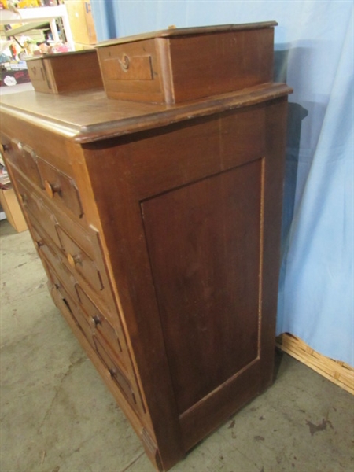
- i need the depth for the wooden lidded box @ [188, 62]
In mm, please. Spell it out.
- Nine hundred thirty-one millimetres.
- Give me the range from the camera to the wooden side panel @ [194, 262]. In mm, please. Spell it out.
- One thousand ninety-eight millimetres.
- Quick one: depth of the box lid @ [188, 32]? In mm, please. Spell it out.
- Nine hundred four millimetres.
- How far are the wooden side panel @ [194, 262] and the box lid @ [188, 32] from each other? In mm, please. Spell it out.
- Four hundred ninety-three millimetres.
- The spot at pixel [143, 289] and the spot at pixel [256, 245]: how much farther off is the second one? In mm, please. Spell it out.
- One hundred ninety-eight millimetres.
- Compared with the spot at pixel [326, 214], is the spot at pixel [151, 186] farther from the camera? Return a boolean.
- False
